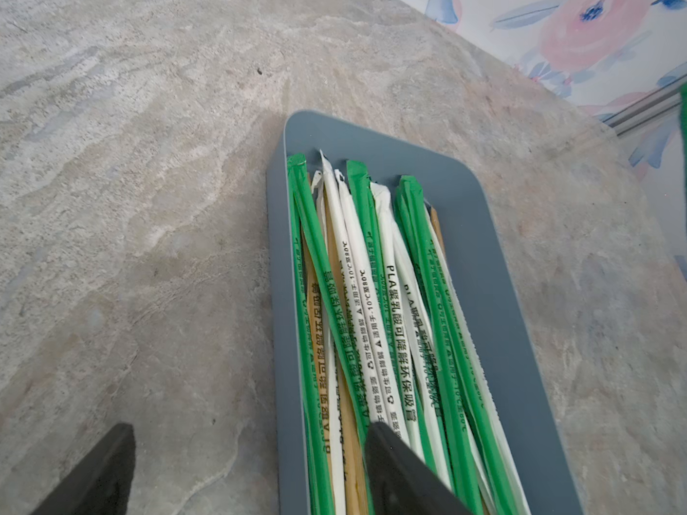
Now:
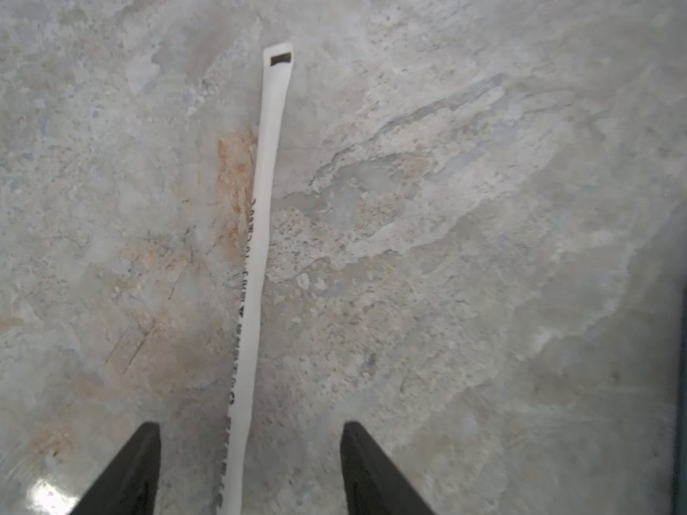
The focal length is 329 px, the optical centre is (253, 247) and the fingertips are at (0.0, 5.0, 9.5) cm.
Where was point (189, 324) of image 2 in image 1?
out of view
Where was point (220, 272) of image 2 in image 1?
out of view
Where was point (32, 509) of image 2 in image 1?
out of view
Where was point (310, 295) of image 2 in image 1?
out of view
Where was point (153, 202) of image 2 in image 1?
out of view
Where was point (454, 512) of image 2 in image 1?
[89, 388]
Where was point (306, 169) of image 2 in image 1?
out of view
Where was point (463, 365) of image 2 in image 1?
[83, 276]
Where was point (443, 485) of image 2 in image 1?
[75, 373]
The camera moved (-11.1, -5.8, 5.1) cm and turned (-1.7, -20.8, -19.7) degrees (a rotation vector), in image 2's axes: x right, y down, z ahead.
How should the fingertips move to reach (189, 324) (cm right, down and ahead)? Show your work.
In image 1: out of view, so can't triangulate
Depth by eye ≈ 12.6 cm
Right of the camera ≈ -2.5 cm
Down from the camera ≈ 2.7 cm
From the fingertips = (right, down, depth) − fingertips = (-2.5, 2.7, 12.6) − (0.0, 5.0, 9.5) = (-2.5, -2.3, 3.1) cm
Between the fingers? no
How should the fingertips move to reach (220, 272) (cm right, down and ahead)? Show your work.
In image 1: out of view, so can't triangulate
Depth by eye ≈ 13.2 cm
Right of the camera = (x − centre x) × depth / focal length = (220 − 253) × 13.2 / 329 = -1.3 cm
Down from the camera = (y − centre y) × depth / focal length = (272 − 247) × 13.2 / 329 = 1.0 cm
From the fingertips = (right, down, depth) − fingertips = (-1.3, 1.0, 13.2) − (0.0, 5.0, 9.5) = (-1.3, -4.0, 3.7) cm
Between the fingers? no
